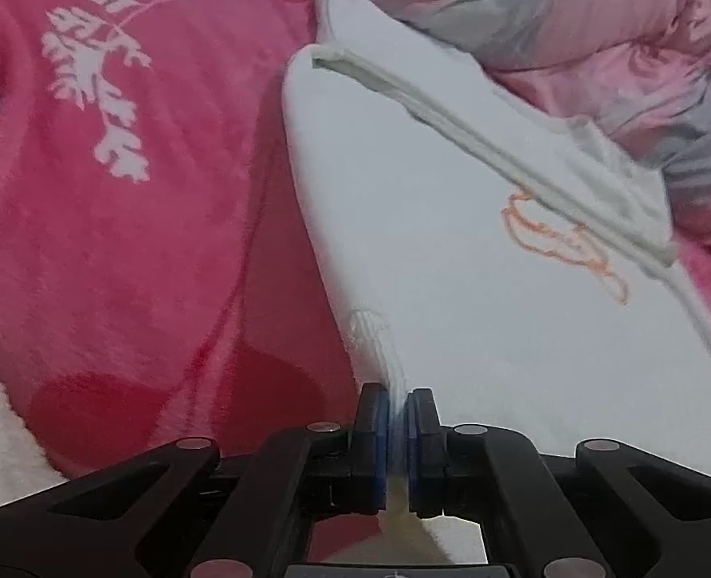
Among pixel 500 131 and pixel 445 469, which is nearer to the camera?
pixel 445 469

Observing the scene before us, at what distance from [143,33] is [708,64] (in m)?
0.85

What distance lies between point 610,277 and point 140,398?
394mm

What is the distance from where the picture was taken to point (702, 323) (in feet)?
1.69

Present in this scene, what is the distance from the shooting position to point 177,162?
0.859 feet

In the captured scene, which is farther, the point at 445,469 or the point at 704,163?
the point at 704,163

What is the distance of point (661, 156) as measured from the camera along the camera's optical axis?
0.69 meters

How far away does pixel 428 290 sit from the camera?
302 mm

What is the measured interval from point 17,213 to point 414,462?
0.561ft

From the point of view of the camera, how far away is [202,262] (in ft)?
0.78

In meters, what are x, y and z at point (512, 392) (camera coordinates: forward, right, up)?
(0.278, 0.075, -0.050)

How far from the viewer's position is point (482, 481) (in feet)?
0.32

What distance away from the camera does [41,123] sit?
0.22m

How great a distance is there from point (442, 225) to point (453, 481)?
27.1cm

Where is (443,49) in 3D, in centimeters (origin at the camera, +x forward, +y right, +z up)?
(60.8, 9.3, 26.0)

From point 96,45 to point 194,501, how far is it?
0.28 meters

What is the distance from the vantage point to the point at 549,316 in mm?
361

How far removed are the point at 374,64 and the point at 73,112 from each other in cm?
27.0

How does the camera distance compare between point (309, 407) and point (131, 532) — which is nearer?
point (131, 532)

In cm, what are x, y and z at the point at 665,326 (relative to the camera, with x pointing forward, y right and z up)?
(46.5, 26.6, -3.5)

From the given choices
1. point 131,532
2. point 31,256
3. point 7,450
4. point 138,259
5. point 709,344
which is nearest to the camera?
point 131,532

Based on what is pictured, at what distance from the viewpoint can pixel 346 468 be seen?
10.3cm

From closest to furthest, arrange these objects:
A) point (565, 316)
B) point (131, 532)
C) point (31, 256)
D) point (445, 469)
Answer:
point (131, 532), point (445, 469), point (31, 256), point (565, 316)
